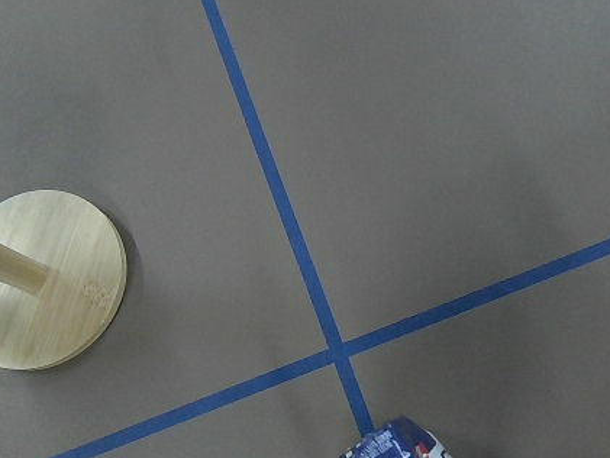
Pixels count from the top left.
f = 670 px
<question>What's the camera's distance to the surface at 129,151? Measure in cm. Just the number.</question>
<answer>50.9</answer>
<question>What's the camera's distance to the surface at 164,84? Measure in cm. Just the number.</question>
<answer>52.1</answer>
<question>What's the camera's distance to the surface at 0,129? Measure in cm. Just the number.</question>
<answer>53.2</answer>
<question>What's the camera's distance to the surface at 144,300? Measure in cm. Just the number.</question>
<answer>47.1</answer>
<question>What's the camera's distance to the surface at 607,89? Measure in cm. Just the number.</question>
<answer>46.3</answer>
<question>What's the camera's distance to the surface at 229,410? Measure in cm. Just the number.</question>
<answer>43.9</answer>
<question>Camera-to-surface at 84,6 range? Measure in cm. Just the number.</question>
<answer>55.4</answer>
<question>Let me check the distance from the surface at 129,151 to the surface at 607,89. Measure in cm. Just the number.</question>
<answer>34.5</answer>
